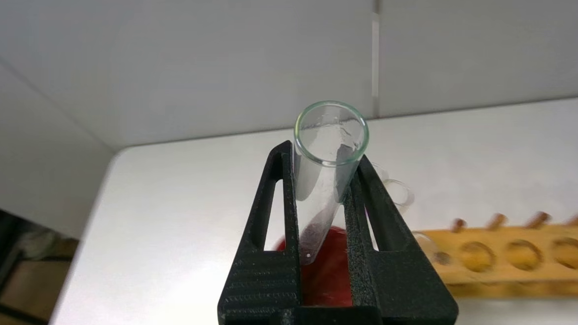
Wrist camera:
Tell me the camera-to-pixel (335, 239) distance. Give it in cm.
27.4 centimetres.
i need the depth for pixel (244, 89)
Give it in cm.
38.0 centimetres.
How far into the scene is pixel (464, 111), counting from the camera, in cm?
Maybe 39.1 centimetres.
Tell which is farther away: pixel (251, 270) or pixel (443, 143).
Pixel (443, 143), by depth.
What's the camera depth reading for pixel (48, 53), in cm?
Roughly 34.5 centimetres.
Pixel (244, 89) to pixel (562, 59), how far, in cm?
The distance is about 34.1 centimetres.
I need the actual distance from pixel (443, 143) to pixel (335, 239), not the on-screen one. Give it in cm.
Just about 19.5 centimetres.
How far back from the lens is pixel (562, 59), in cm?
About 32.7 centimetres from the camera.
